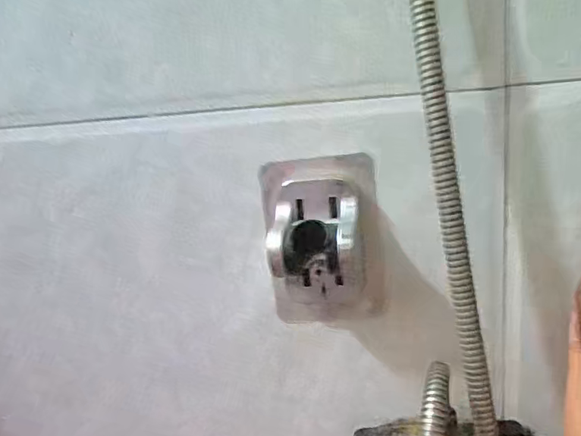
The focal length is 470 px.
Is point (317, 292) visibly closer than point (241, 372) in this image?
Yes

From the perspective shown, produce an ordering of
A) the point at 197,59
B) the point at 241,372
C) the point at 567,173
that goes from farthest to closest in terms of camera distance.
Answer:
the point at 241,372, the point at 197,59, the point at 567,173

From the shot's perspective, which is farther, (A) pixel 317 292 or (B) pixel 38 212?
(B) pixel 38 212

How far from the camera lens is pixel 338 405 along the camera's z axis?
34.7cm

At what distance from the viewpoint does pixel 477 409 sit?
270 mm

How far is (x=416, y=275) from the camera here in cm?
32.5

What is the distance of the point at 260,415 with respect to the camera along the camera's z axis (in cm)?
37.1

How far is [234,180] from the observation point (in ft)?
1.126

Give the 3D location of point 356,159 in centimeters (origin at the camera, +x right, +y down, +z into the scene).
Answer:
(4.4, -3.8, 31.6)

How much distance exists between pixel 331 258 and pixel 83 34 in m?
0.239

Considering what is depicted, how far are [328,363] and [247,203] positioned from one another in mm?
131

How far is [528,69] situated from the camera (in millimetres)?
284

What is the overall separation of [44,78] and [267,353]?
255 mm

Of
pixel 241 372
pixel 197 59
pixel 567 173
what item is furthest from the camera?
pixel 241 372

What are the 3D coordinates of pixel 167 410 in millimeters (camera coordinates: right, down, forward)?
(-100, 158, 389)

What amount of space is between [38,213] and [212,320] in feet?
0.506

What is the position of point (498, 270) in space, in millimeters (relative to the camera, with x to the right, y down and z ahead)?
(139, 35, 307)

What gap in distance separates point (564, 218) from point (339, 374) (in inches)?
7.37

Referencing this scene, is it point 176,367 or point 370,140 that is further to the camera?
point 176,367

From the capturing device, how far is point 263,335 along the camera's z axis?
1.168ft

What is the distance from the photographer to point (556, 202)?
11.50 inches

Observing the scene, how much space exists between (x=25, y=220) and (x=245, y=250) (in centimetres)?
17.3

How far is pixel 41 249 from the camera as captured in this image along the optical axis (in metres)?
0.384
